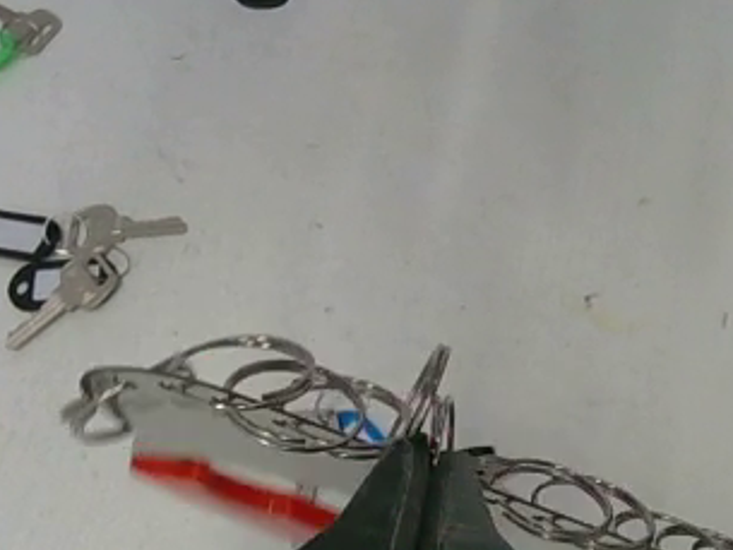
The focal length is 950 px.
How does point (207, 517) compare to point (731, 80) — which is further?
point (731, 80)

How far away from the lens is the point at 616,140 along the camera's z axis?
0.379 meters

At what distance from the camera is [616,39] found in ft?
1.311

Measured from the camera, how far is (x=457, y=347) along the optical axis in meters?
0.358

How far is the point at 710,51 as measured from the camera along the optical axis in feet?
1.268

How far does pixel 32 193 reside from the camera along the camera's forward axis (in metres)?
0.438

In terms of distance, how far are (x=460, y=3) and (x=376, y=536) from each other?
14.12 inches

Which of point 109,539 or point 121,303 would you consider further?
point 121,303

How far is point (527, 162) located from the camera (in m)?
0.385

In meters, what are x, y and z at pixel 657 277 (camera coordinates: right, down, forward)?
(0.110, 0.001, 0.350)

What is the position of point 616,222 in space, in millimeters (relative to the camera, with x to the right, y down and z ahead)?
(97, -21, 364)

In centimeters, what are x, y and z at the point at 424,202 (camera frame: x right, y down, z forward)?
(2.4, -2.9, 38.8)

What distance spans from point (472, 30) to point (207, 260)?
151 millimetres

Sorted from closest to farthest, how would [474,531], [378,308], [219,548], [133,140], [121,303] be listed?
1. [474,531]
2. [219,548]
3. [378,308]
4. [121,303]
5. [133,140]

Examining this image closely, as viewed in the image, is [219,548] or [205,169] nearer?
[219,548]

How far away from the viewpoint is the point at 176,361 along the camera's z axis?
0.383 m

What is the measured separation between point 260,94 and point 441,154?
0.293ft

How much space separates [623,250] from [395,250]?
0.295 feet

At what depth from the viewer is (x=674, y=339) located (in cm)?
33.8

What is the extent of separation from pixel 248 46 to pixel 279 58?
0.057 feet

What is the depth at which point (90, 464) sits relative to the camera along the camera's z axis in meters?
0.374

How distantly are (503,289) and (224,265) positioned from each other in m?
0.116

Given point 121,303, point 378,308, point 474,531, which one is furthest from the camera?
point 121,303
